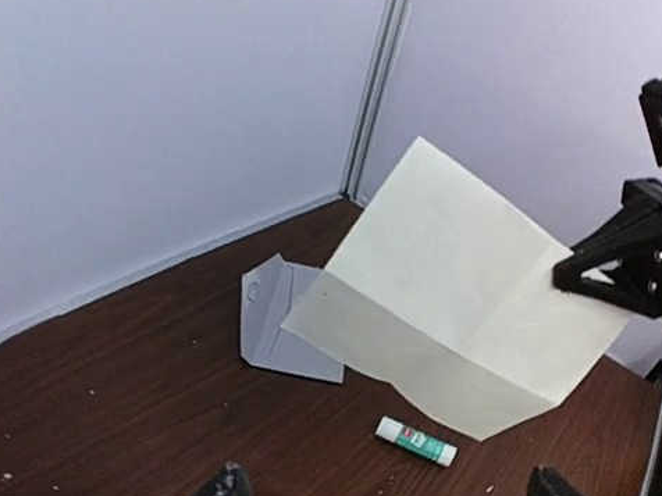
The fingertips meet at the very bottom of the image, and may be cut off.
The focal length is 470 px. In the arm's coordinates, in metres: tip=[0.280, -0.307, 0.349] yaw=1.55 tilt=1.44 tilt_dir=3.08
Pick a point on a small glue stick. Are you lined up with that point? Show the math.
Small glue stick: pixel (394, 431)
Where the gripper would land if it went straight down: below the image
Error right in the image ≈ 0.088 m
Error up in the image ≈ 0.255 m
Image right, in the arm's axes = (cos(yaw), sin(yaw)) = (cos(1.55), sin(1.55)) = (0.021, 1.000)
Image up, in the arm's axes = (-sin(yaw), cos(yaw)) = (-1.000, 0.021)
Move = error right * image right + error up * image up = 0.088 * (0.021, 1.000) + 0.255 * (-1.000, 0.021) = (-0.253, 0.093) m
Target = tip + move = (0.280, -0.307) + (-0.253, 0.093) = (0.027, -0.214) m
Distance to move = sqrt((-0.253)^2 + 0.093^2) = 0.270 m
Lined up (within 0.02 m)? 0.270 >= 0.02, so no
